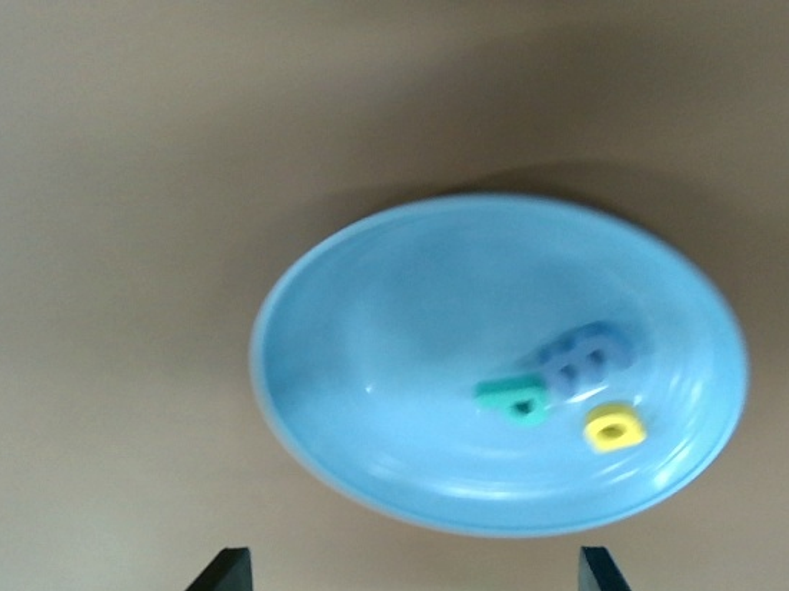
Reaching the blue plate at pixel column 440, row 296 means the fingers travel 0.5 centimetres to the right, 7.8 centimetres up and 6.1 centimetres forward.
